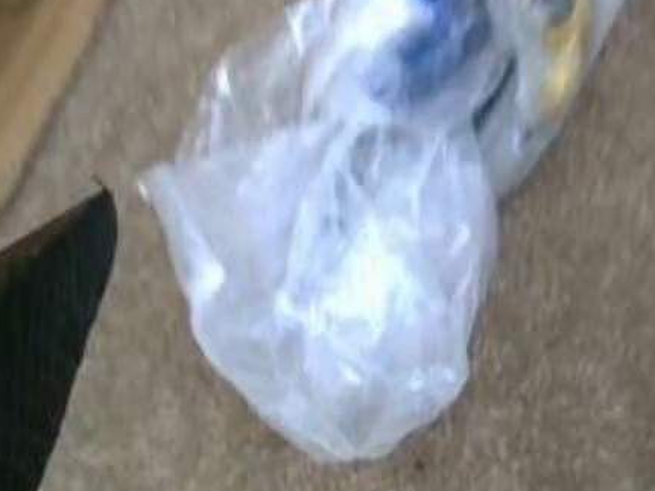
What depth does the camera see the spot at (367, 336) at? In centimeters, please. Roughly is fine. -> 19 cm
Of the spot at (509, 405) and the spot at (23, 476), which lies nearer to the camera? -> The spot at (23, 476)
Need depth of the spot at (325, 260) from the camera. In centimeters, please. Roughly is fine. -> 19 cm
